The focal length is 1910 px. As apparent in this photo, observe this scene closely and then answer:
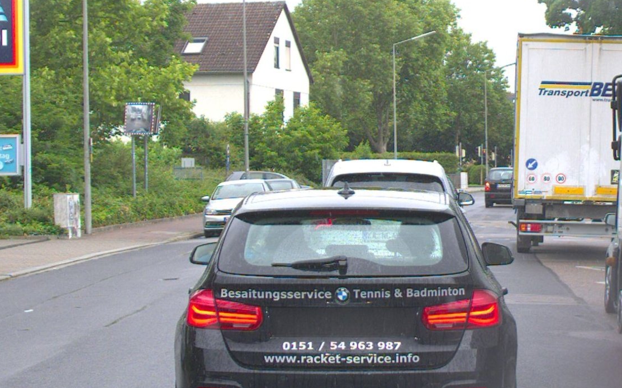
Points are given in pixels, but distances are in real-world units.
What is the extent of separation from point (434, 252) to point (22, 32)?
36742mm

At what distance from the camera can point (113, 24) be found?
191 ft

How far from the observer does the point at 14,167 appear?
1785 inches

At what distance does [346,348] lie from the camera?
9092 mm

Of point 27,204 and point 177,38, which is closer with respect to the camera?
point 27,204

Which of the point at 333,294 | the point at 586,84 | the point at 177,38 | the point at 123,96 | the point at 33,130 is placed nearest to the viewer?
the point at 333,294

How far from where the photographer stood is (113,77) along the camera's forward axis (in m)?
55.4

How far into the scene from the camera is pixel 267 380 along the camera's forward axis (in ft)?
30.0

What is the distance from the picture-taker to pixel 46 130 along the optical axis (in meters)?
45.3

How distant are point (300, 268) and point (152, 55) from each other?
5485cm

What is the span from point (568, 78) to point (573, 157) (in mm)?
1324

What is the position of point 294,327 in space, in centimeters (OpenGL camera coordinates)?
(-8, -63, -911)

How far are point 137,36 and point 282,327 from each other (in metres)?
55.3

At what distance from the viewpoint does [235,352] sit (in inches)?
359

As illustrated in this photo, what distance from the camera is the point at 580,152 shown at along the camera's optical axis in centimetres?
3219

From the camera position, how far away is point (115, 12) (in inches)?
2289

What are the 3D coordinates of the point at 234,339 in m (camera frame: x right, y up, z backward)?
(-0.37, -0.69, -9.20)

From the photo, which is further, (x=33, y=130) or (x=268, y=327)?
(x=33, y=130)

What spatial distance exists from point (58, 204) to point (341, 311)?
39086 millimetres

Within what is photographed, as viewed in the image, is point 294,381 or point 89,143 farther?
point 89,143

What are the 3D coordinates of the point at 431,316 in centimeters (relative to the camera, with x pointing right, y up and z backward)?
(57, -58, -912)

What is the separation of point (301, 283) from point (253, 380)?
20.0 inches

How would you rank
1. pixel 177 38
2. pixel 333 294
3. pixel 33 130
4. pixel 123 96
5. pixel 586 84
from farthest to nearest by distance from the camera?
pixel 177 38
pixel 123 96
pixel 33 130
pixel 586 84
pixel 333 294
